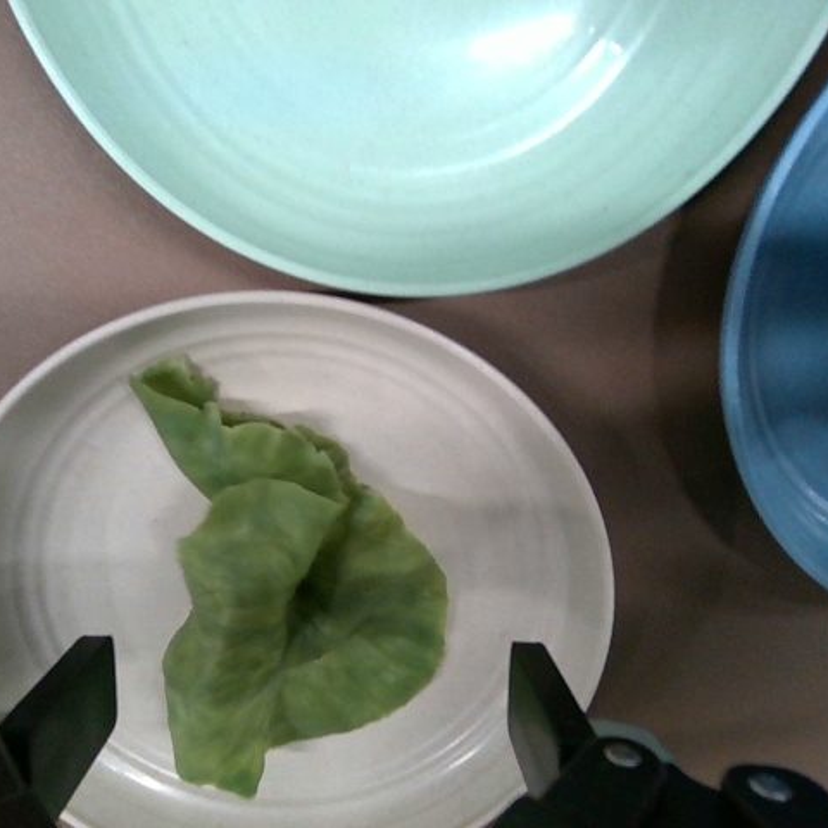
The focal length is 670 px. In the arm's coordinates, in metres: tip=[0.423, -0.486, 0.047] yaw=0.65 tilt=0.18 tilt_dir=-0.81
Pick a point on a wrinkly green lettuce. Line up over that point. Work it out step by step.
Wrinkly green lettuce: pixel (288, 595)
Spot straight below the gripper: (317, 605)
Error right in the picture ≈ -0.008 m
Error up in the picture ≈ 0.006 m
Picture right, in the arm's axes = (cos(yaw), sin(yaw)) = (cos(0.65), sin(0.65)) = (0.796, 0.605)
Picture up, in the arm's axes = (-sin(yaw), cos(yaw)) = (-0.605, 0.796)
Move = error right × picture right + error up × picture up = -0.008 × (0.796, 0.605) + 0.006 × (-0.605, 0.796) = (-0.010, 0.000) m
New position = tip + move = (0.423, -0.486) + (-0.010, 0.000) = (0.413, -0.486) m
Length of the move = √((-0.010)² + 0.000²) = 0.010 m
Lined up to begin with (within 0.02 m)? 0.010 < 0.02, so yes
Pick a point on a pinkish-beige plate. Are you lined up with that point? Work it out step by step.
Pinkish-beige plate: pixel (40, 501)
Spot straight below the gripper: (317, 605)
Error right in the picture ≈ -0.082 m
Error up in the picture ≈ 0.030 m
Picture right, in the arm's axes = (cos(yaw), sin(yaw)) = (cos(0.65), sin(0.65)) = (0.796, 0.605)
Picture up, in the arm's axes = (-sin(yaw), cos(yaw)) = (-0.605, 0.796)
Move = error right × picture right + error up × picture up = -0.082 × (0.796, 0.605) + 0.030 × (-0.605, 0.796) = (-0.083, -0.026) m
New position = tip + move = (0.423, -0.486) + (-0.083, -0.026) = (0.340, -0.512) m
Length of the move = √((-0.083)² + (-0.026)²) = 0.087 m
Lined up (within 0.02 m)? 0.087 ≥ 0.02, so no
